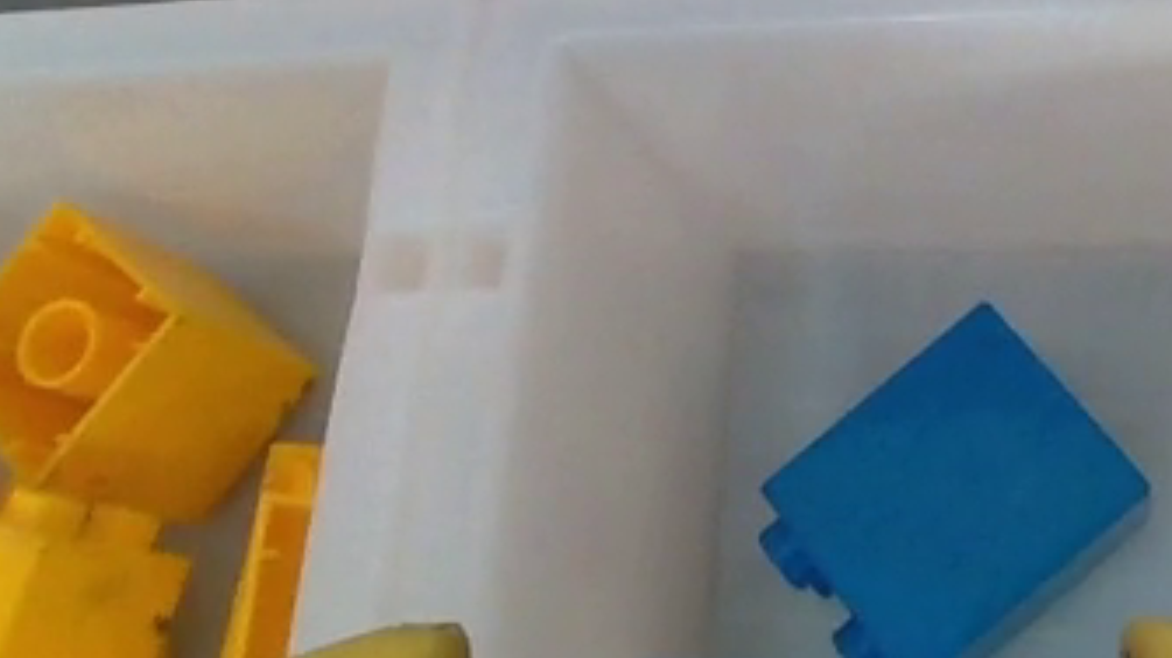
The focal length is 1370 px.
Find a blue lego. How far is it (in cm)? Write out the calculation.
Pixel: (970, 488)
Edges: (839, 599), (1075, 401)
Apparent span = sqrt((1075 - 839)**2 + (599 - 401)**2) = 308 px
Physical span ~ 3.8 cm
Depth = focal length * physical span / apparent span = 1370 * 3.8 / 308 = 16.9 cm
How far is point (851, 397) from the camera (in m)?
0.211
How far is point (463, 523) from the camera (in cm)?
13.6
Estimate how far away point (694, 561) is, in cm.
19.6
